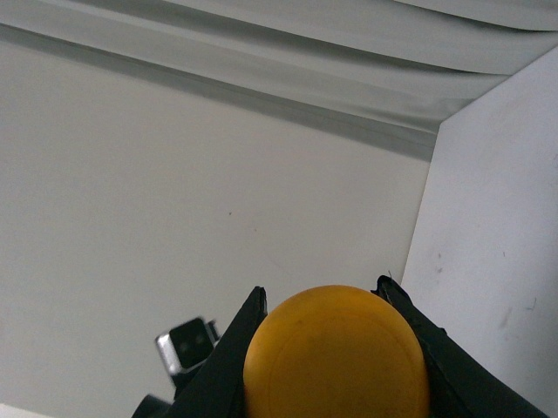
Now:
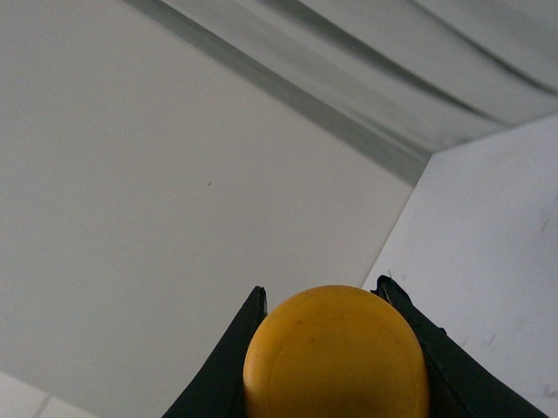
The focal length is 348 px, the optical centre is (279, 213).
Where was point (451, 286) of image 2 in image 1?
[485, 256]
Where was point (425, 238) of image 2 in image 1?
[451, 211]
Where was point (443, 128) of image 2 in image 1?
[440, 97]
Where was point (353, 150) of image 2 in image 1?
[358, 141]
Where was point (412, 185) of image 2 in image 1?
[428, 160]
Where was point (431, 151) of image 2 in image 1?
[437, 122]
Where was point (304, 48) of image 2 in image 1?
[281, 61]
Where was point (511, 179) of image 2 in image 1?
[520, 132]
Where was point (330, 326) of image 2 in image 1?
moved
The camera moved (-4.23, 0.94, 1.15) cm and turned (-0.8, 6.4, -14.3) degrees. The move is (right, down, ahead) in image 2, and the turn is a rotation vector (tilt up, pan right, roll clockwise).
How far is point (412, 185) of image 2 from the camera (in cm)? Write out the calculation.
In image 1: (428, 160)
Lens distortion: small
With the camera's turn undone = (428, 160) rotated by (0.8, -6.4, 14.3) degrees = (393, 190)
Parallax in x = 393 - 412 = -19 px
Pixels from centre = 393 - 279 = 114 px
Depth = (focal length * move right - pixels from centre * move ahead) / parallax = (348 * (-4.23) - 114 * 1.15) / (-19) = (-1472.04 - 131.1) / (-19) = -1603.14 / (-19) = 84.4 cm
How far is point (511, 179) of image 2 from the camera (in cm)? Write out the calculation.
In image 1: (520, 132)
Lens distortion: small
With the camera's turn undone = (520, 132) rotated by (0.8, -6.4, 14.3) degrees = (479, 186)
Parallax in x = 479 - 511 = -32 px
Pixels from centre = 479 - 279 = 200 px
Depth = (focal length * move right - pixels from centre * move ahead) / parallax = (348 * (-4.23) - 200 * 1.15) / (-32) = (-1472.04 - 230) / (-32) = -1702.04 / (-32) = 53.2 cm
